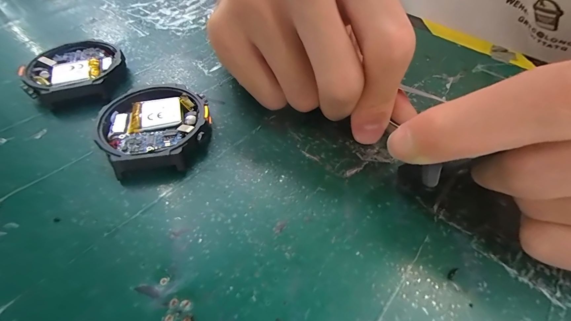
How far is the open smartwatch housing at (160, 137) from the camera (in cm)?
12.5
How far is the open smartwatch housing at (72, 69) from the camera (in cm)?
15.0
